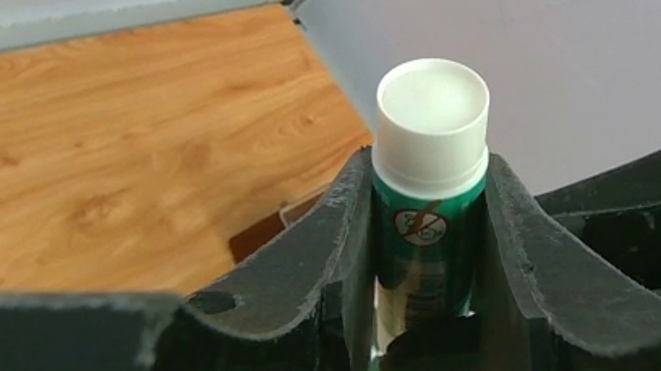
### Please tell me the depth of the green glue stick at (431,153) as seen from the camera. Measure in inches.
About 4.2 in.

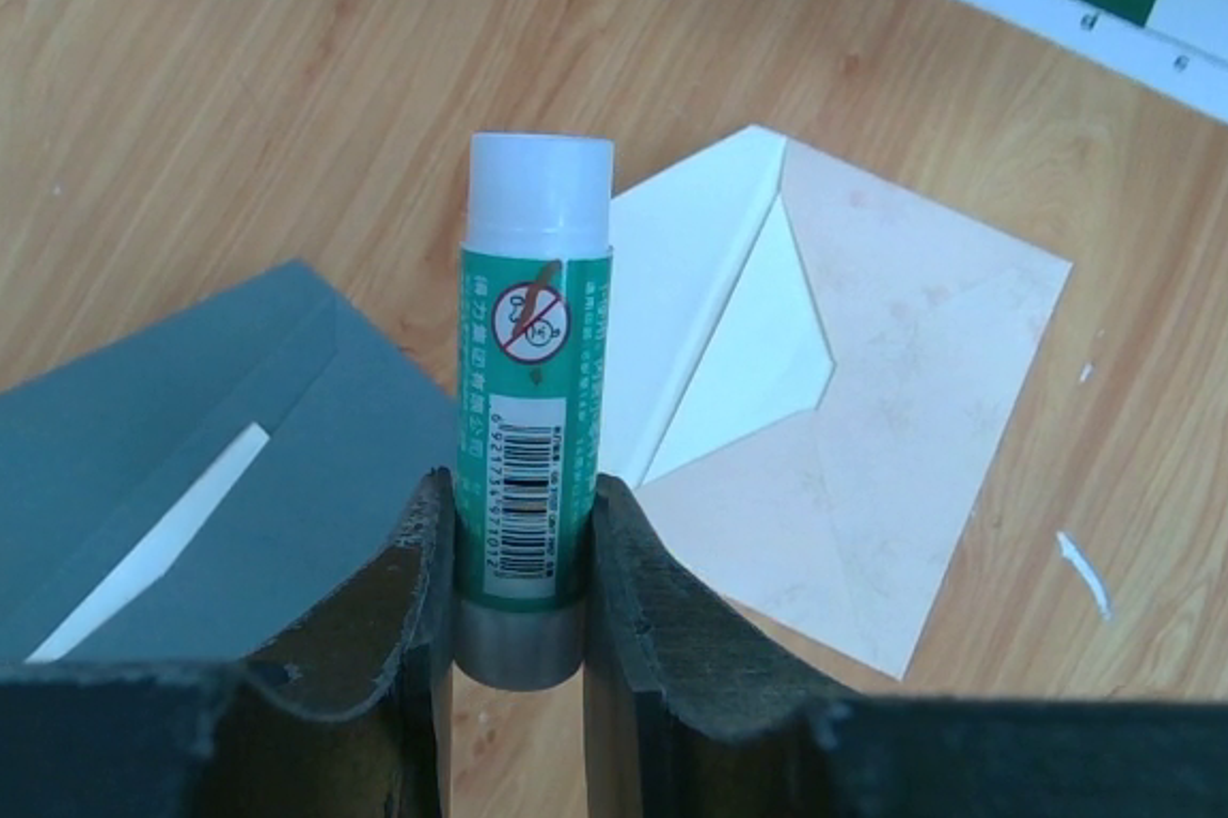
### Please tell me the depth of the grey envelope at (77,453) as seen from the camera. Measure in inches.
About 12.3 in.

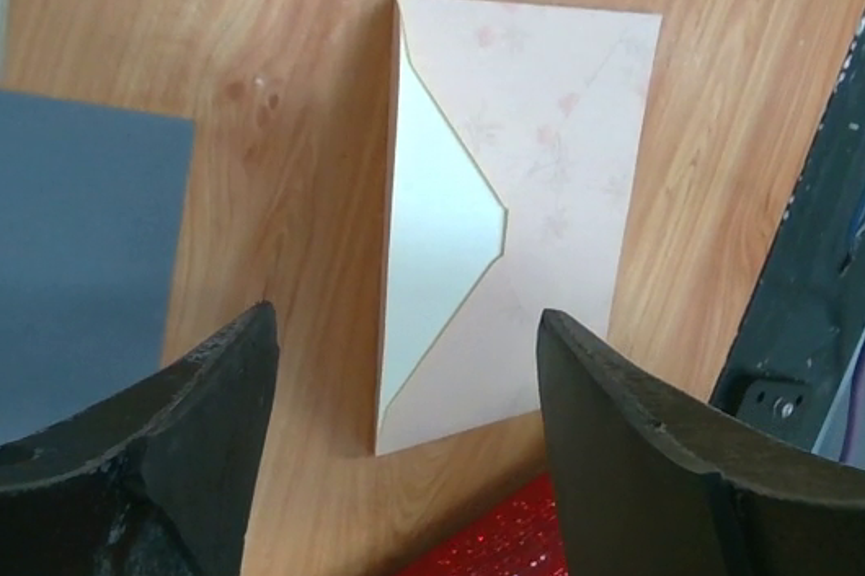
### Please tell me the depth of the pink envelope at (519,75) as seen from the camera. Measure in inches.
About 9.6 in.

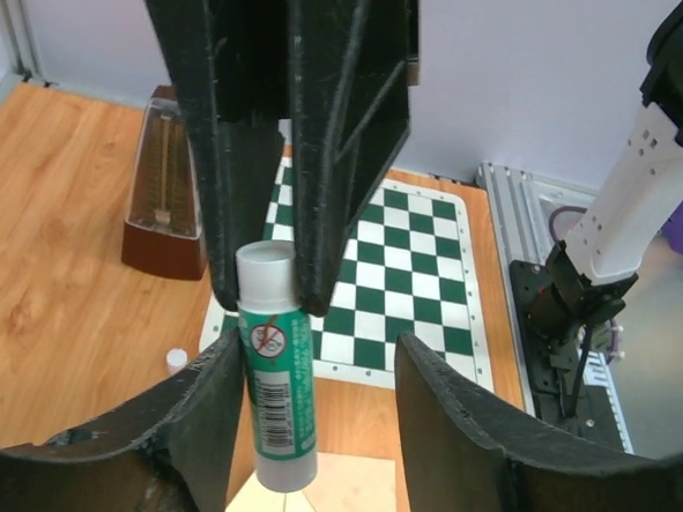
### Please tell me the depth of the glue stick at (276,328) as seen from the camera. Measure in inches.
About 5.0 in.

